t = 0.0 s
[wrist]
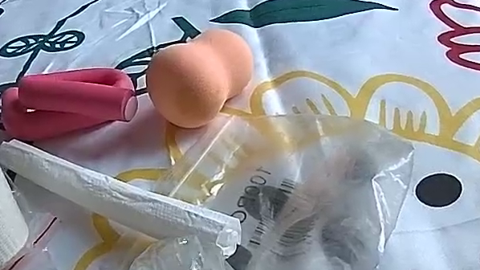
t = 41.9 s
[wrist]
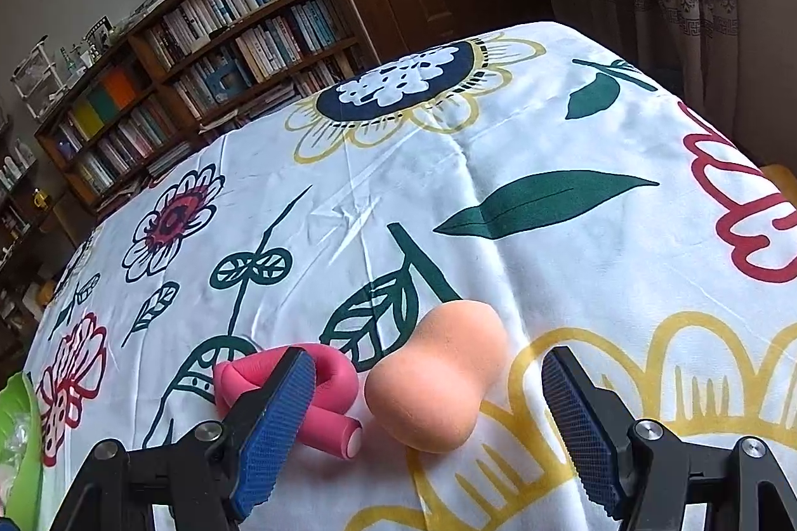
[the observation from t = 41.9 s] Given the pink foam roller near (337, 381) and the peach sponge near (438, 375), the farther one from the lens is the pink foam roller.
